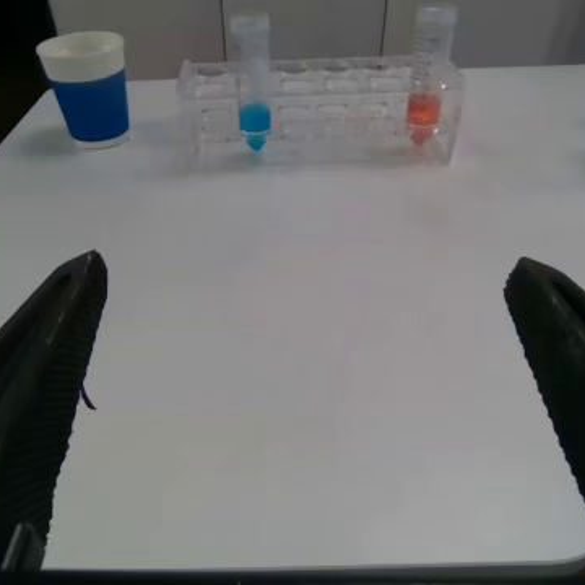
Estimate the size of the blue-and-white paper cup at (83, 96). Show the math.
Physical span ≈ 10.6 cm
Edges: (78, 33), (87, 147)
Span in pixels = √((87 − 78)² + (147 − 33)²) = 114 px
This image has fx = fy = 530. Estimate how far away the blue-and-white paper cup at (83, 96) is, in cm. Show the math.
Depth = focal length × physical span ÷ span in pixels = 530 × 10.6 ÷ 114 = 49.3 cm
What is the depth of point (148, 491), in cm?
24.3
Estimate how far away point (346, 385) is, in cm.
28.5
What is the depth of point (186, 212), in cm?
42.3
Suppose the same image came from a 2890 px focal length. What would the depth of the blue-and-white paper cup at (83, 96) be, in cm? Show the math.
Depth = focal length × physical span ÷ span in pixels = 2890 × 10.6 ÷ 114 = 268.7 cm
